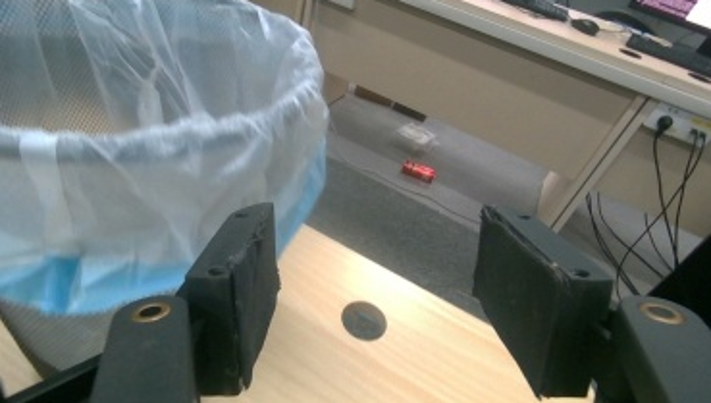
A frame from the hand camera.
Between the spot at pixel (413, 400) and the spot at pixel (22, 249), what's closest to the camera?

the spot at pixel (22, 249)

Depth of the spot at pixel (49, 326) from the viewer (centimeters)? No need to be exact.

26 centimeters

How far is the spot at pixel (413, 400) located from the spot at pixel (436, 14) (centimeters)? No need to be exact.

129 centimeters

